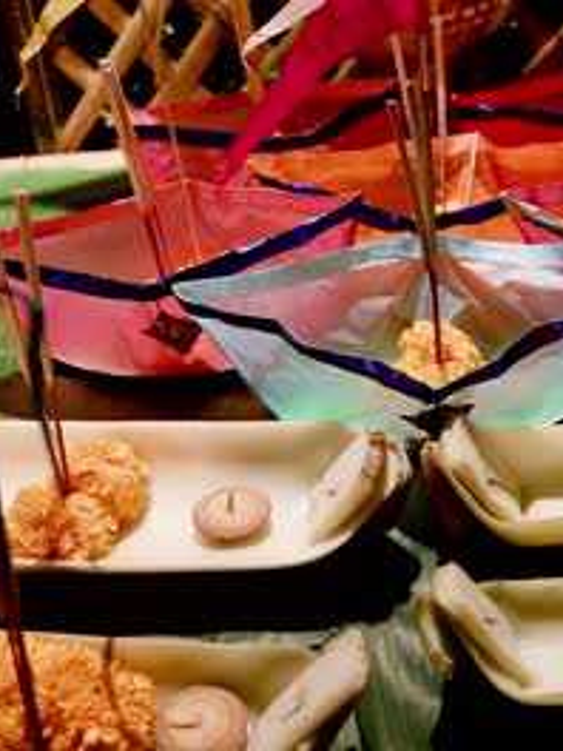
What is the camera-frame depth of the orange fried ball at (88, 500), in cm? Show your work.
Opposite edges: (11, 502), (150, 502)
True span parallel to the image plane ≈ 5.6 cm
Span in the image = 150 − 11 = 139 px
Focal length ≈ 1320 px
Depth = focal length × true span / span in the image = 1320 × 5.6 / 139 = 53.2 cm
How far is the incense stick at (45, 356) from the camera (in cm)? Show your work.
Opposite edges: (18, 194), (64, 491)
True span parallel to the image plane ≈ 12.3 cm
Span in the image = √((64 − 18)² + (491 − 194)²) = 301 px
Depth = focal length × true span / span in the image = 1320 × 12.3 / 301 = 53.9 cm
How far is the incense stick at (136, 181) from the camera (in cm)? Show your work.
Opposite edges: (105, 59), (167, 277)
True span parallel to the image plane ≈ 10.5 cm
Span in the image = √((167 − 105)² + (277 − 59)²) = 227 px
Depth = focal length × true span / span in the image = 1320 × 10.5 / 227 = 61.1 cm
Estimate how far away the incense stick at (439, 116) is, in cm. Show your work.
Opposite edges: (438, 0), (443, 208)
True span parallel to the image plane ≈ 10.5 cm
Span in the image = √((443 − 438)² + (208 − 0)²) = 208 px
Depth = focal length × true span / span in the image = 1320 × 10.5 / 208 = 66.6 cm
